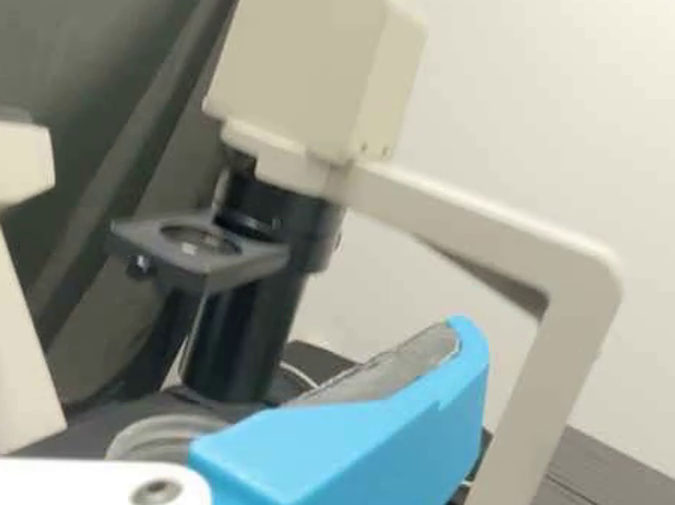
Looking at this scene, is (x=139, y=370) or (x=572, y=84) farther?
(x=139, y=370)

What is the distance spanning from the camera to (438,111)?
1.07 m

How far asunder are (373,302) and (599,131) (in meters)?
0.45

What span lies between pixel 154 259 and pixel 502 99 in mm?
879

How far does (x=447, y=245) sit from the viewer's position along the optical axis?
0.26 metres

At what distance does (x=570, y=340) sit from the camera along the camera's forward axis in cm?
23.6

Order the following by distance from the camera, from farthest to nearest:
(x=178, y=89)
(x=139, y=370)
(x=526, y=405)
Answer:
1. (x=139, y=370)
2. (x=178, y=89)
3. (x=526, y=405)

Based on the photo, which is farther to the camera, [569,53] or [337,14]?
[569,53]

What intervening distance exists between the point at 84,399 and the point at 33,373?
1.04 m

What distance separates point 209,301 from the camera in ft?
0.99

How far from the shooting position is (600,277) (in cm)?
23.0

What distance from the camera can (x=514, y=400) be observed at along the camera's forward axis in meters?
0.25

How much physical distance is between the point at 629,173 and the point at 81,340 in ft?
3.20

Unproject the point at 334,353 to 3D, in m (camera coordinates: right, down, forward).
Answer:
(-0.005, 0.178, 1.186)

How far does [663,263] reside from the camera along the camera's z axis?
943mm

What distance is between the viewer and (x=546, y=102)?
98.8 centimetres

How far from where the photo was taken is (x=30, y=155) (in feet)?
1.44

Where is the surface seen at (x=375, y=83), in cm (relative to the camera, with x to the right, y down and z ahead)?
(1.4, -6.5, 25.8)

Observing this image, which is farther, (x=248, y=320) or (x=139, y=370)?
(x=139, y=370)

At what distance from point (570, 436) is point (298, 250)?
1.755ft

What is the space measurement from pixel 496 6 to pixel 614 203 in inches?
13.28

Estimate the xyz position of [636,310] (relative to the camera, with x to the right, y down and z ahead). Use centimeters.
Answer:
(43.2, 8.4, 96.3)

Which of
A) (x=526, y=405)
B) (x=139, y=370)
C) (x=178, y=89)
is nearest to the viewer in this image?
(x=526, y=405)
